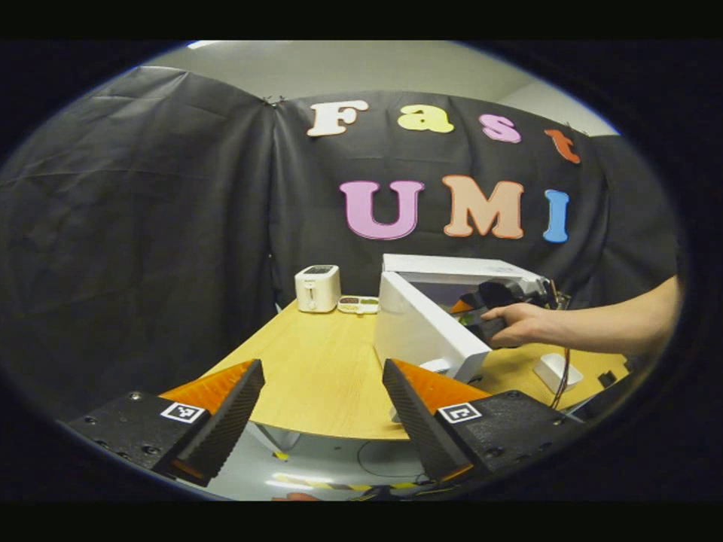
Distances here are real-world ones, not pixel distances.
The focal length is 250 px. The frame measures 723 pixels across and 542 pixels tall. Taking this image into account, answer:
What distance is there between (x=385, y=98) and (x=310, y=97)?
0.325 meters

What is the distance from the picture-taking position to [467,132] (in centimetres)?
77.6

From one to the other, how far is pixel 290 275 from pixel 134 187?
74.7 cm

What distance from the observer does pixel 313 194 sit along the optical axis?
2.982 feet

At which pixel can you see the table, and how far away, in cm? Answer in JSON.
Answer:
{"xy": [309, 376], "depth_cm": 45.6}

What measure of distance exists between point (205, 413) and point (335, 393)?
40.3 centimetres

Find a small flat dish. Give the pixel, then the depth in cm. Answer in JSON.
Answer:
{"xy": [358, 304], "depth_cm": 91.3}

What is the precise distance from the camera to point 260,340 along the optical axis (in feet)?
1.954

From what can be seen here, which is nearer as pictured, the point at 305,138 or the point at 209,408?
the point at 209,408

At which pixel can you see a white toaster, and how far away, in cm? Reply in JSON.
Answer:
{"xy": [317, 288], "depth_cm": 77.9}

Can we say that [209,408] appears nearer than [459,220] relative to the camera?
Yes

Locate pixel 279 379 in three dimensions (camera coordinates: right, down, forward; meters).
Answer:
(-0.163, 0.260, 0.435)

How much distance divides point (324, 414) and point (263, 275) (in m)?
0.771

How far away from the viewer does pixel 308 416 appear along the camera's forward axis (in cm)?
33.4

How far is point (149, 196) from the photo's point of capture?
1.380 ft

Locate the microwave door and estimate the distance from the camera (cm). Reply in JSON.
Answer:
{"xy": [425, 335], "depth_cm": 29.2}

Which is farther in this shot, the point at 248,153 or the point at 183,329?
the point at 248,153

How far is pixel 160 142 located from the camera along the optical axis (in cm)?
39.7

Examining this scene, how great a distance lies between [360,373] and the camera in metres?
0.486

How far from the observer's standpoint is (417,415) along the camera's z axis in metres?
0.088

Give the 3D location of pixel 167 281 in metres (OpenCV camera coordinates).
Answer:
(-0.547, 0.031, 0.522)
